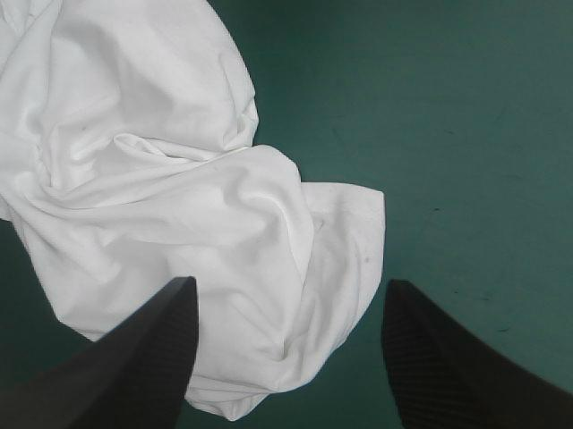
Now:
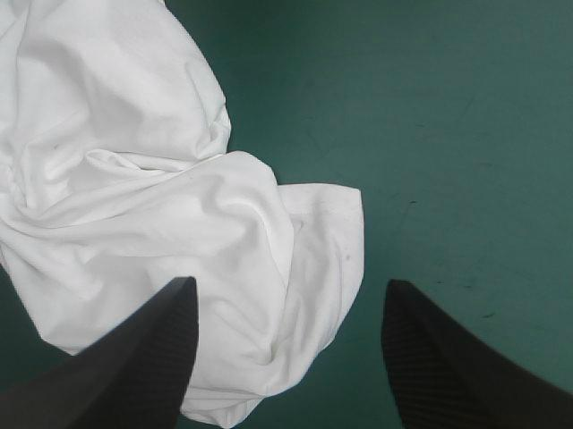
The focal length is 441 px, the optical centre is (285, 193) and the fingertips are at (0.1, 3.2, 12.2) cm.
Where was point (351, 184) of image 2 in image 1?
[374, 186]
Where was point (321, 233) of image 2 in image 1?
[341, 234]
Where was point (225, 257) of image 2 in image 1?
[244, 250]
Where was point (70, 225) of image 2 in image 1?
[92, 207]
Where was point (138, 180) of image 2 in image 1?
[163, 167]
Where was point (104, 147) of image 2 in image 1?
[132, 132]
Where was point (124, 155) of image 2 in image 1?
[152, 141]
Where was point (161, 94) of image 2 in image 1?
[193, 83]
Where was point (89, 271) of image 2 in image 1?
[108, 254]
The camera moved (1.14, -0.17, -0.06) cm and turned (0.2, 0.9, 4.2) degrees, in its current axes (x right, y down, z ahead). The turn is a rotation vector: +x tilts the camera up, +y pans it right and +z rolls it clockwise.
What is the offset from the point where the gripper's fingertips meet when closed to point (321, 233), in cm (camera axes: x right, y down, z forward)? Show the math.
In image 1: (341, 234)
Lens distortion: small
With the camera's turn undone = (341, 234) rotated by (-0.2, -0.9, -4.2) degrees = (337, 232)
Disparity in x = 337 - 321 = 16 px
Pixels from centre = 337 - 285 = 52 px
Depth = (focal length * move right - pixels from centre * move ahead) / disparity = (441 * 1.14 - 52 * (-0.06)) / 16 = (502.74 - (-3.12)) / 16 = 505.86 / 16 = 31.6 cm
Right of the camera = (x - centre x) * depth / focal length = (321 - 285) * 31.6 / 441 = 2.6 cm
Down from the camera = (y - centre y) * depth / focal length = (233 - 193) * 31.6 / 441 = 2.9 cm
From the fingertips = (right, down, depth) - fingertips = (2.6, 2.9, 31.6) - (0.1, 3.2, 12.2) = (2.5, -0.3, 19.4) cm
If I closed now, would that point be between the fingertips? no
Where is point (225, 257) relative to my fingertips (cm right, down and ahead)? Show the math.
In image 1: (244, 250)
Lens distortion: small
With the camera's turn undone = (244, 250) rotated by (-0.2, -0.9, -4.2) degrees = (241, 255)
Disparity in x = 241 - 225 = 16 px
Pixels from centre = 241 - 285 = -44 px
Depth = (focal length * move right - pixels from centre * move ahead) / disparity = (441 * 1.14 - (-44) * (-0.06)) / 16 = (502.74 - 2.64) / 16 = 500.1 / 16 = 31.3 cm
Right of the camera = (x - centre x) * depth / focal length = (225 - 285) * 31.3 / 441 = -4.3 cm
Down from the camera = (y - centre y) * depth / focal length = (257 - 193) * 31.3 / 441 = 4.5 cm
From the fingertips = (right, down, depth) - fingertips = (-4.3, 4.5, 31.3) - (0.1, 3.2, 12.2) = (-4.4, 1.3, 19.1) cm
If I closed now, would that point be between the fingertips? no
